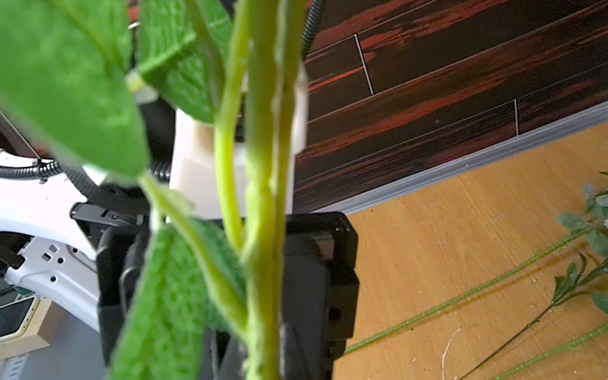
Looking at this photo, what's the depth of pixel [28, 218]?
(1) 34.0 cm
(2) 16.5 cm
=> (1)
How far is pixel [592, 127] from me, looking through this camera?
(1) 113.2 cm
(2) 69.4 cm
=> (2)
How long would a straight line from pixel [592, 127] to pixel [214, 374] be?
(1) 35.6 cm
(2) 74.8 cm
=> (2)
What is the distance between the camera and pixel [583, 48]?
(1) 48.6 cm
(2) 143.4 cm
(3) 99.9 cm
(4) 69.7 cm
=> (4)
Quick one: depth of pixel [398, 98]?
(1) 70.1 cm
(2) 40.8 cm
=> (1)
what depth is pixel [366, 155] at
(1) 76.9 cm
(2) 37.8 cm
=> (1)
